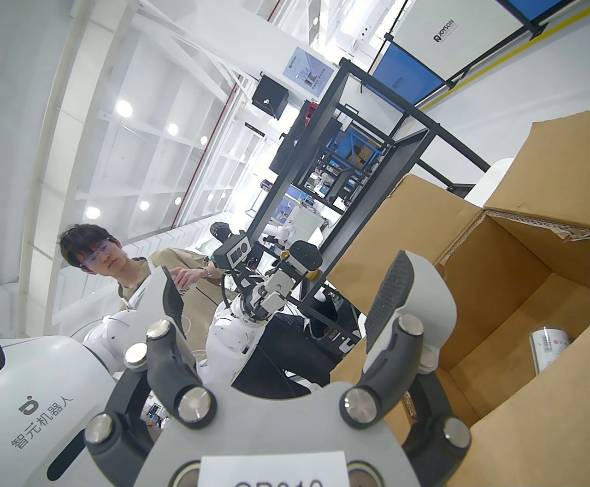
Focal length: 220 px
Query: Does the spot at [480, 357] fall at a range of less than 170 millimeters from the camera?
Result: no
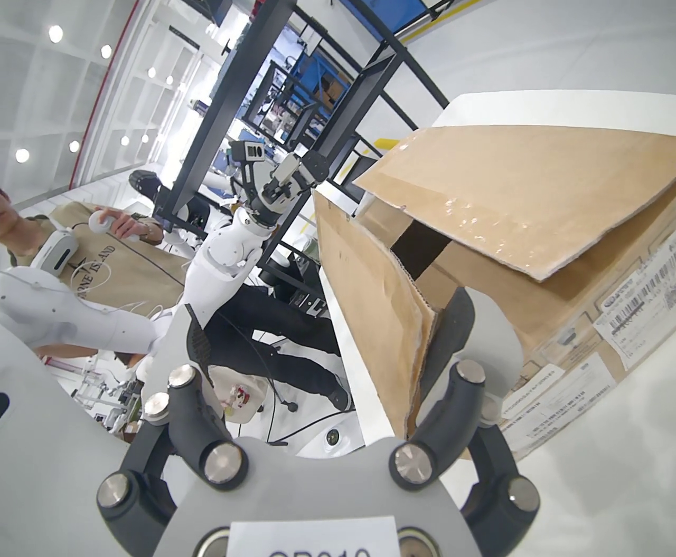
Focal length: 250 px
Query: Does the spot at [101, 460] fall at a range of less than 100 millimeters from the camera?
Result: no
